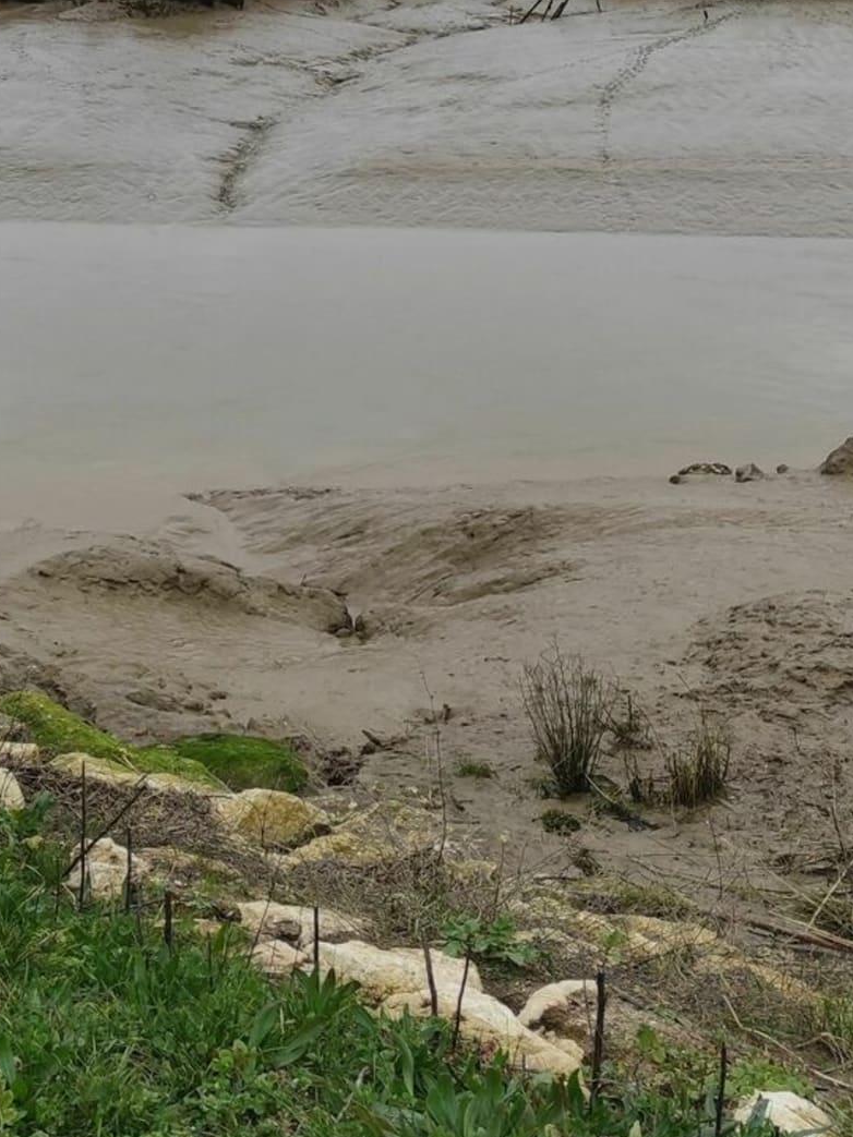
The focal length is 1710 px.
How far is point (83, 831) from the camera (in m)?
4.184
